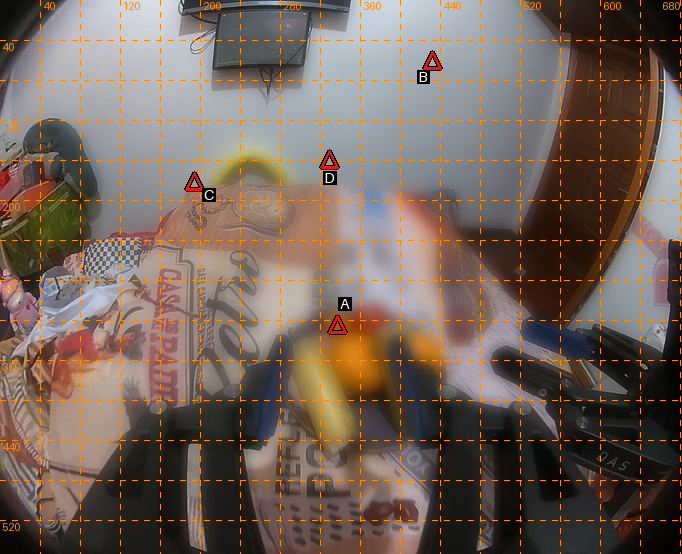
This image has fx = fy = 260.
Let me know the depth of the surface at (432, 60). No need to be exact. About 0.96 metres
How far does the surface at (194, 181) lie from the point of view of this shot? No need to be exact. About 1.08 metres
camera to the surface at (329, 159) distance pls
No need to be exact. About 1.23 metres
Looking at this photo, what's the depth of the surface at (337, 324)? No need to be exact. About 0.31 metres
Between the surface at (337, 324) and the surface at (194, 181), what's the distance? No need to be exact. About 1.18 metres
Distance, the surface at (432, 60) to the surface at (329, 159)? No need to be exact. About 0.79 metres
